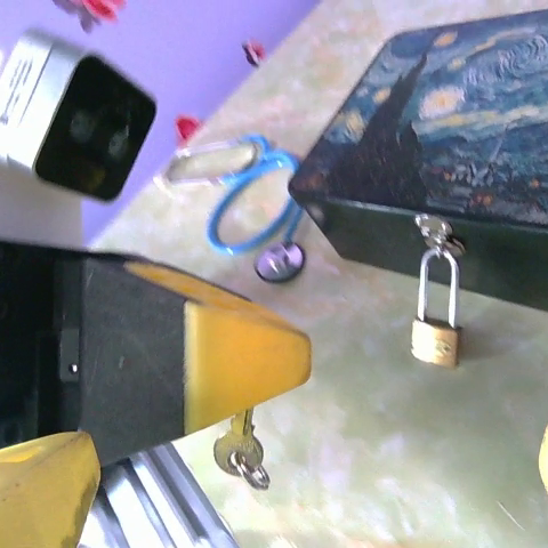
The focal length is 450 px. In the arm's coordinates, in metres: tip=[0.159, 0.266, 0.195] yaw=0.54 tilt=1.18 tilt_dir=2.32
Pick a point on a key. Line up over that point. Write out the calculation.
Key: pixel (239, 450)
Spot straight below the gripper: below the image
Offset right in the image ≈ -0.042 m
Offset up in the image ≈ 0.016 m
Image right, in the arm's axes = (cos(yaw), sin(yaw)) = (cos(0.54), sin(0.54)) = (0.858, 0.514)
Image up, in the arm's axes = (-sin(yaw), cos(yaw)) = (-0.514, 0.858)
Move = offset right · image right + offset up · image up = -0.042 · (0.858, 0.514) + 0.016 · (-0.514, 0.858) = (-0.044, -0.008) m
Target = tip + move = (0.159, 0.266) + (-0.044, -0.008) = (0.115, 0.258) m
Distance to move = √((-0.044)² + (-0.008)²) = 0.045 m
Lined up before the move (within 0.02 m)? 0.045 ≥ 0.02, so no
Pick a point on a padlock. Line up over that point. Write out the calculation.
Padlock: pixel (436, 337)
Spot straight below the gripper: below the image
Offset right in the image ≈ 0.002 m
Offset up in the image ≈ 0.114 m
Image right, in the arm's axes = (cos(yaw), sin(yaw)) = (cos(0.54), sin(0.54)) = (0.858, 0.514)
Image up, in the arm's axes = (-sin(yaw), cos(yaw)) = (-0.514, 0.858)
Move = offset right · image right + offset up · image up = 0.002 · (0.858, 0.514) + 0.114 · (-0.514, 0.858) = (-0.057, 0.099) m
Target = tip + move = (0.159, 0.266) + (-0.057, 0.099) = (0.102, 0.365) m
Distance to move = √((-0.057)² + 0.099²) = 0.114 m
Lined up before the move (within 0.02 m)? 0.114 ≥ 0.02, so no
